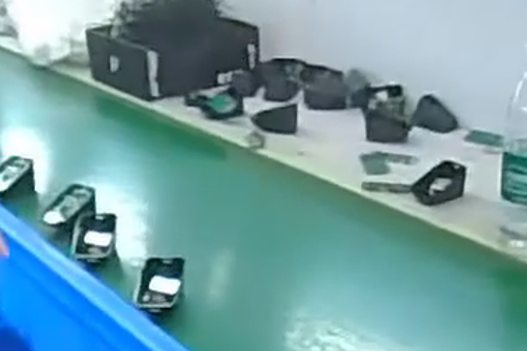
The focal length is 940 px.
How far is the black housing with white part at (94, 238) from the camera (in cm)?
106.6
